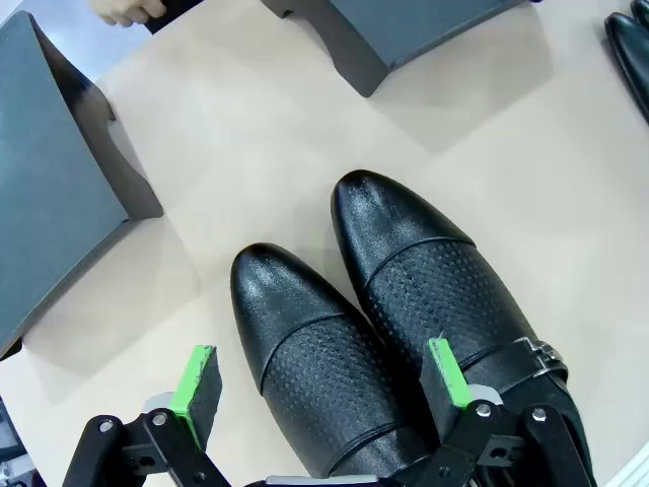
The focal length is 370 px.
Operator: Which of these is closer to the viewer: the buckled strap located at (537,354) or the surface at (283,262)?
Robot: That would be the buckled strap located at (537,354).
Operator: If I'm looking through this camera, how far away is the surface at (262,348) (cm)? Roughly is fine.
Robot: Maybe 21 cm.
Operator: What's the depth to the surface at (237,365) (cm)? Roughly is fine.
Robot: It's roughly 26 cm from the lens.
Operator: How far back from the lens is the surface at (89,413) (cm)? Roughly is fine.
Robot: Estimated at 26 cm.
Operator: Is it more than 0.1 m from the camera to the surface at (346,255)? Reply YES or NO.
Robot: YES
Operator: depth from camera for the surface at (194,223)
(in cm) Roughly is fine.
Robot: The depth is 27 cm.
